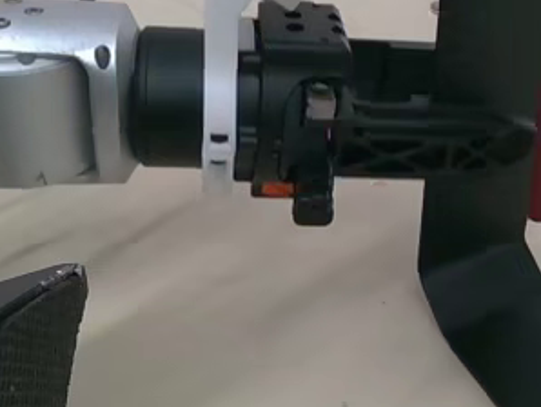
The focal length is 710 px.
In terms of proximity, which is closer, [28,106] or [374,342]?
[28,106]

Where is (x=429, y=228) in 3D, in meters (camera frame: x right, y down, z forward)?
(0.062, 0.010, 0.282)

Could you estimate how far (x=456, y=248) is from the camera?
288 millimetres

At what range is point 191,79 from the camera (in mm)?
218

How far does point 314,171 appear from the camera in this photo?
0.721 feet

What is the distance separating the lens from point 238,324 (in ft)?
1.003

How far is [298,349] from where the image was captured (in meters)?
0.293

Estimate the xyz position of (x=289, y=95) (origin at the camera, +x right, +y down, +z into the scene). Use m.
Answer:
(0.005, -0.031, 0.211)

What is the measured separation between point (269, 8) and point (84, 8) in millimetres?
57

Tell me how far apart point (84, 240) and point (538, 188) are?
0.222 metres

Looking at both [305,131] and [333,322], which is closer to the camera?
[305,131]

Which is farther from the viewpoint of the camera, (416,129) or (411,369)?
(411,369)

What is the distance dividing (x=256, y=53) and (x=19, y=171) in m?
0.081

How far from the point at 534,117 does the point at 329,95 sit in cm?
6.3

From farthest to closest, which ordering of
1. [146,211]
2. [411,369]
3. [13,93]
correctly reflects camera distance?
[146,211] → [411,369] → [13,93]

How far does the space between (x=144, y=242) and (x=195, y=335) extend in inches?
2.69

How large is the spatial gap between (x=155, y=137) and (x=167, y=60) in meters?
0.024

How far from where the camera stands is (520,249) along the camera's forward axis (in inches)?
11.38

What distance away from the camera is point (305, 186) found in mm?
222

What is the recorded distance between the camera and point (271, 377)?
28.4 centimetres

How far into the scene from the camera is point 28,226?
370 millimetres

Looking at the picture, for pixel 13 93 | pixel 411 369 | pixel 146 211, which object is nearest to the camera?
pixel 13 93

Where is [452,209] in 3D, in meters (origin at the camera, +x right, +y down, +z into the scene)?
(0.069, 0.003, 0.275)
